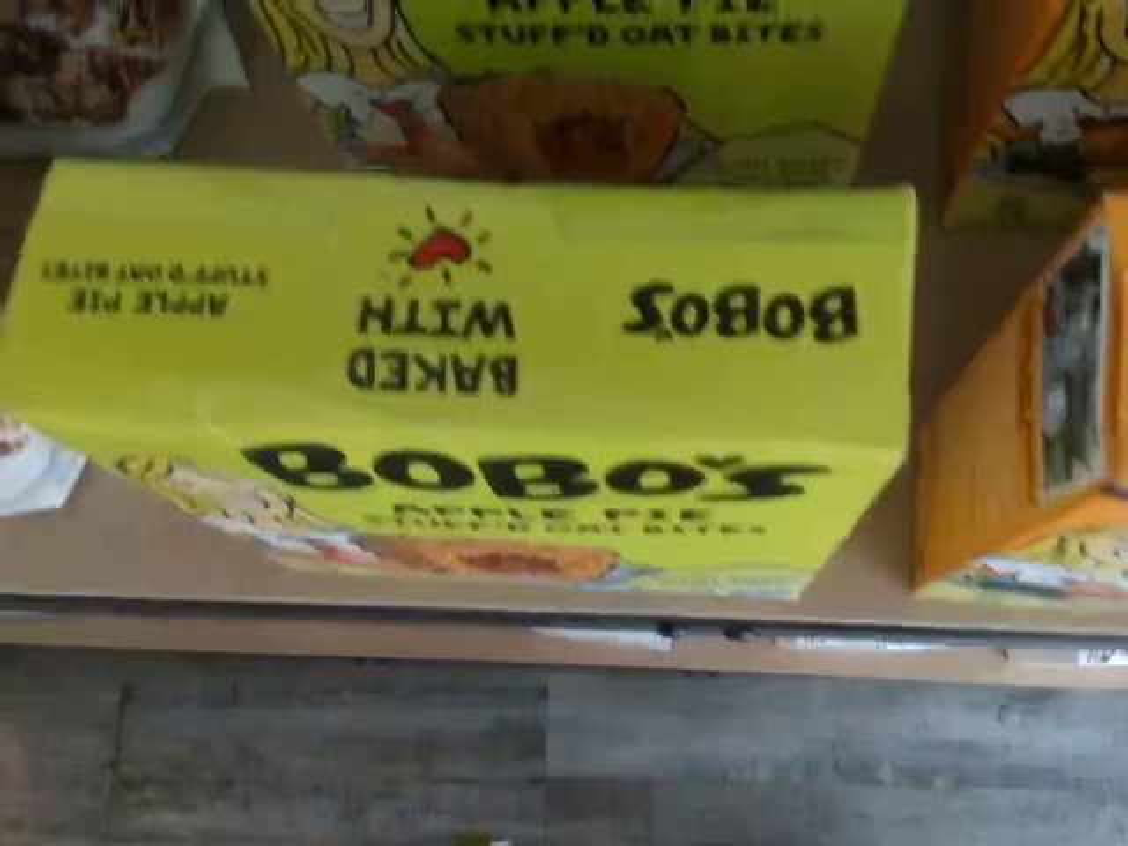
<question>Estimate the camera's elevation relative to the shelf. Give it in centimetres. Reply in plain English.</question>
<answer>It's 31.9 centimeters up.</answer>
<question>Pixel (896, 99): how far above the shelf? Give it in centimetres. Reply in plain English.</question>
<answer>It's 0.0 centimeters up.</answer>
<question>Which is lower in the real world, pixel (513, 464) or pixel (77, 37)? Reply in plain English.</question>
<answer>It's pixel (77, 37).</answer>
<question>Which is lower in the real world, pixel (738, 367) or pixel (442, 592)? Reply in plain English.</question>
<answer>It's pixel (442, 592).</answer>
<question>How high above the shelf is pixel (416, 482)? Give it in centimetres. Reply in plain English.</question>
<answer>Its height is 12.7 centimeters.</answer>
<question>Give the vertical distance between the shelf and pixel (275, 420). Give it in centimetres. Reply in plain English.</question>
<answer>It's 15.2 centimeters up.</answer>
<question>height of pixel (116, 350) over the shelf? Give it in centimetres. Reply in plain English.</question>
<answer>Its height is 15.5 centimeters.</answer>
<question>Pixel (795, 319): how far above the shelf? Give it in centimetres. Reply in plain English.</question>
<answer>Its height is 15.0 centimeters.</answer>
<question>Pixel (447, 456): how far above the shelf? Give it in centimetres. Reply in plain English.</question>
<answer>Its height is 14.2 centimeters.</answer>
